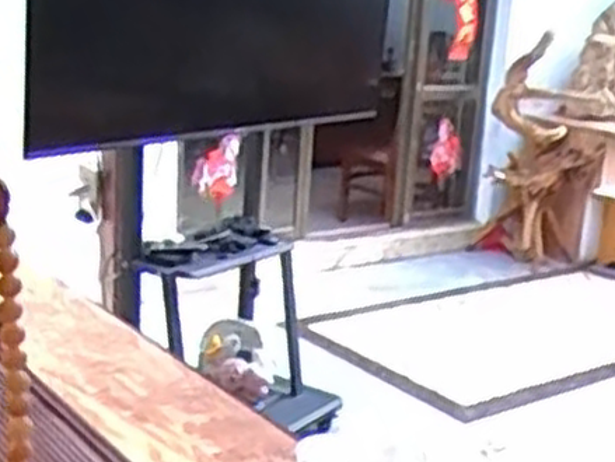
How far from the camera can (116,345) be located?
67.40 inches

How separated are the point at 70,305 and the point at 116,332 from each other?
15.2cm

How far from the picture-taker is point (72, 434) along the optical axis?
127.3 cm

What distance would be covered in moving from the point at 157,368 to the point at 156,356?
0.045 metres

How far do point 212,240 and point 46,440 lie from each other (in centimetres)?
153.5

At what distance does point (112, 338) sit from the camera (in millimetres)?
1738

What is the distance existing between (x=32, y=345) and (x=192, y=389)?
1.029 feet

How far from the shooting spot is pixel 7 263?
49.2cm

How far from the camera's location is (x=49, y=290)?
1890 millimetres

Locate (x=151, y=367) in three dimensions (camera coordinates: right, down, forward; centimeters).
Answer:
(-25.5, 22.4, 161.0)

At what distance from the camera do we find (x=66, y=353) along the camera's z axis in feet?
5.316

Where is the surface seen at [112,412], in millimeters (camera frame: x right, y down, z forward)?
(-283, 264, 1428)

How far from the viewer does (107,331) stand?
5.799 feet

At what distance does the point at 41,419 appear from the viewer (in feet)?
4.117

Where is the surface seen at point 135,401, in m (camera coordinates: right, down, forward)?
(-0.261, 0.258, 1.486)

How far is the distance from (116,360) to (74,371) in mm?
95

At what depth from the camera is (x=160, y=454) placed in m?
1.327

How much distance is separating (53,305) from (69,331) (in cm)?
7.7
